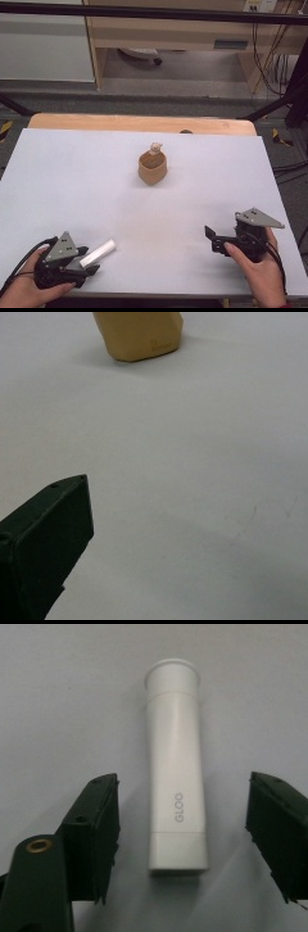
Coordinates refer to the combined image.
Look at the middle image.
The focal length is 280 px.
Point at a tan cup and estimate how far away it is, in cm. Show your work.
Position in the image: (141, 337)
Edge pixels: (103, 337), (181, 337)
Apparent size = 181 − 103 = 78 px
Physical size ≈ 7.3 cm
Distance = focal length × physical size / apparent size = 280 × 7.3 / 78 = 26.2 cm
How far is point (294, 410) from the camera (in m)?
0.206
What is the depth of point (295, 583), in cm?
13.1
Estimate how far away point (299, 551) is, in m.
0.140
